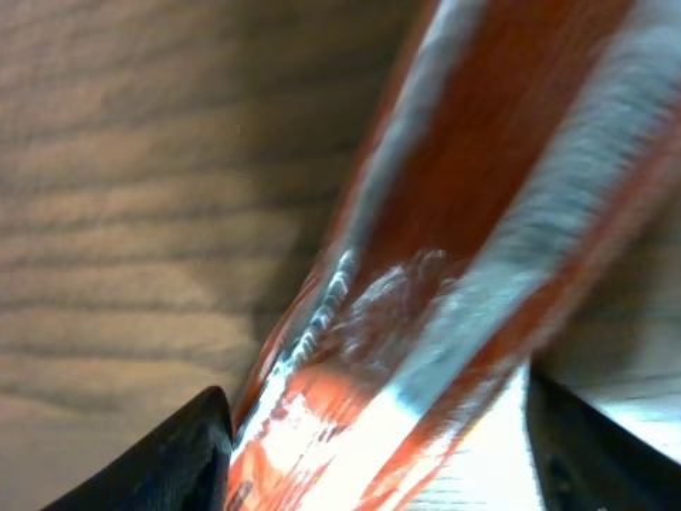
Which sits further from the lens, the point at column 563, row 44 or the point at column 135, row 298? It would be the point at column 135, row 298.
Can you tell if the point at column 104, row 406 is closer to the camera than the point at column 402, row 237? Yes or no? No
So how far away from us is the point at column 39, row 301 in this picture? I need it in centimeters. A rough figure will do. About 13cm.
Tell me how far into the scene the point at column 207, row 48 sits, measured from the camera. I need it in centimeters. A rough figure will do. About 9cm.
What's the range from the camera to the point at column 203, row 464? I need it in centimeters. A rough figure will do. Its depth is about 8cm.
